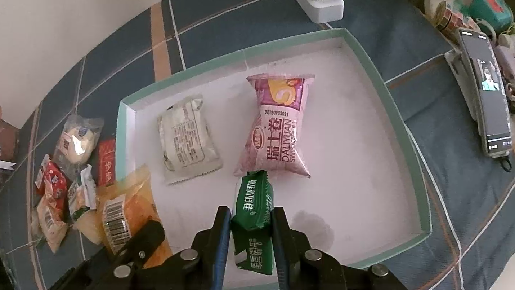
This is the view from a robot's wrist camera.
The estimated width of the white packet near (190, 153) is 5.4 cm.
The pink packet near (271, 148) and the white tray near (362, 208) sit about 10.3 cm from each other.
